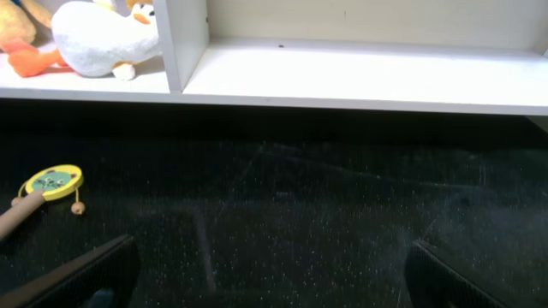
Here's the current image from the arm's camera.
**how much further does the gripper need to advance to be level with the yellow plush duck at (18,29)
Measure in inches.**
Around 11.9in forward.

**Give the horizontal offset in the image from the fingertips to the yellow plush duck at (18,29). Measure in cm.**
About 32.3cm to the left, I think.

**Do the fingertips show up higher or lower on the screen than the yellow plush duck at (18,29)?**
In the image, the fingertips appear lower than the yellow plush duck at (18,29).

